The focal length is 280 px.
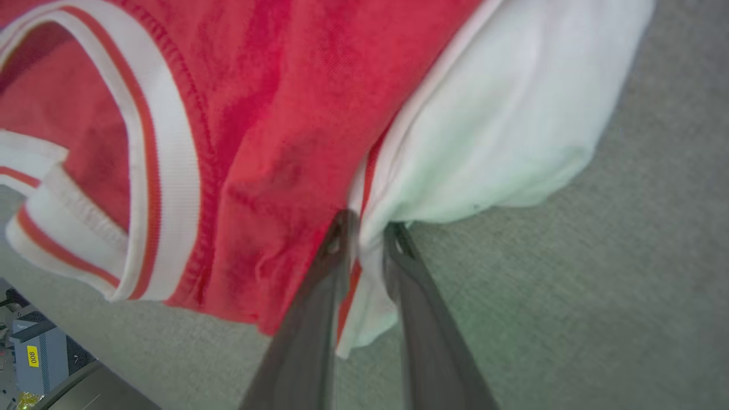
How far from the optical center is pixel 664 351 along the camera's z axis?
84 millimetres

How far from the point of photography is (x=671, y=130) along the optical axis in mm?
75

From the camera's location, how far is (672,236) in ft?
0.256
